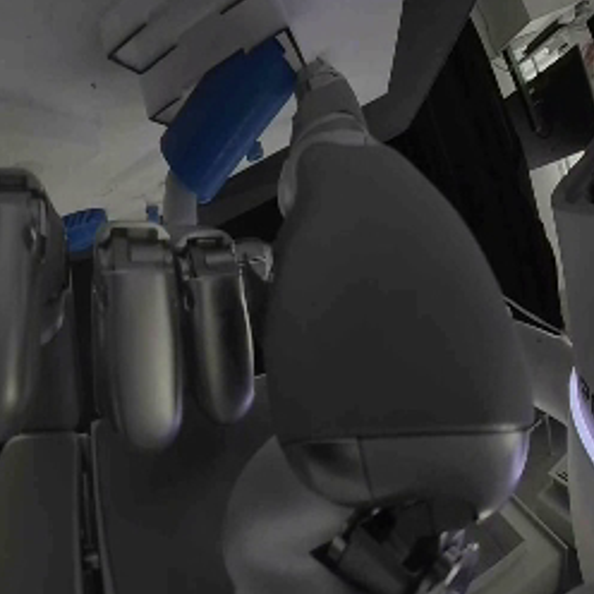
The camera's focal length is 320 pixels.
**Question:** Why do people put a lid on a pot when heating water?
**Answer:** A lid keeps the heat in, so the water boils sooner.

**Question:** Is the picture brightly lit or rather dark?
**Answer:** It is rather dark, with much of the scene in shadow.

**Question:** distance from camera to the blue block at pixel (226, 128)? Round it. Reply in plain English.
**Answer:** The distance from the camera to the blue block at pixel (226, 128) comes out to 11 centimeters.

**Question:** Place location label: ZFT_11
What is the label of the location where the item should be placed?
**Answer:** The place location label is ZFT_11.

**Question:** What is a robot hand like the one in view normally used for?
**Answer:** It is normally used for gripping and moving objects.

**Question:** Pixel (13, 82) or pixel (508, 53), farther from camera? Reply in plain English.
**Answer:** Of pixel (13, 82) and pixel (508, 53), the one sitting further away is pixel (508, 53).

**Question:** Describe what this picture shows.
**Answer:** A grey robot hand with several fingers is seen up close, with a blue object on a pale surface beyond it and a dim room in the background.

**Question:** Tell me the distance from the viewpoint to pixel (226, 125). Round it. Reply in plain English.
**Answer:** Pixel (226, 125) has a depth from the camera of 11 centimeters.

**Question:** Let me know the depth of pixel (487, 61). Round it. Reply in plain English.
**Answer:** Pixel (487, 61) is at a depth of 113 centimeters.

